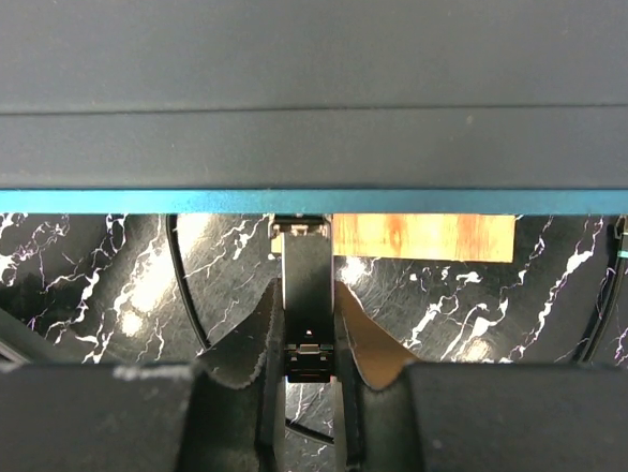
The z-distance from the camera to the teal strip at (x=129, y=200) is 8.4 cm.
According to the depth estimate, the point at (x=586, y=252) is 39.2 cm from the camera.
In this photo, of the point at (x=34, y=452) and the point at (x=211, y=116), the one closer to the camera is the point at (x=34, y=452).
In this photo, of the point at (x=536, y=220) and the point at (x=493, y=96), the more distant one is the point at (x=536, y=220).
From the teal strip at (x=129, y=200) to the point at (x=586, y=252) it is 42.7 cm.
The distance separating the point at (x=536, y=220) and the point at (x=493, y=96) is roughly 35.9 cm.
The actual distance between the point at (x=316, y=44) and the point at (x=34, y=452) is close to 7.5 cm.
